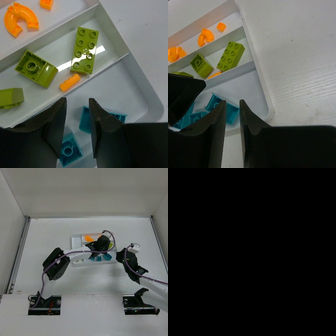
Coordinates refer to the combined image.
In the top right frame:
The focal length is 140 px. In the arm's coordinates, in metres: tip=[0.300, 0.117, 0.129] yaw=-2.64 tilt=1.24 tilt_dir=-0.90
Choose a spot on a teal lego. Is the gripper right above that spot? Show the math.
Teal lego: at (213, 101)
Where the gripper would land: (262, 114)
Gap right in the picture ≈ -0.075 m
Gap up in the picture ≈ 0.022 m
Picture right, in the arm's axes = (cos(yaw), sin(yaw)) = (cos(-2.64), sin(-2.64)) = (-0.877, -0.481)
Picture up, in the arm's axes = (-sin(yaw), cos(yaw)) = (0.481, -0.877)
Move = gap right × picture right + gap up × picture up = -0.075 × (-0.877, -0.481) + 0.022 × (0.481, -0.877) = (0.076, 0.017) m
Goal = tip + move = (0.300, 0.117) + (0.076, 0.017) = (0.376, 0.134) m
Distance to move = √(0.076² + 0.017²) = 0.078 m
Lined up (within 0.02 m)? 0.078 ≥ 0.02, so no
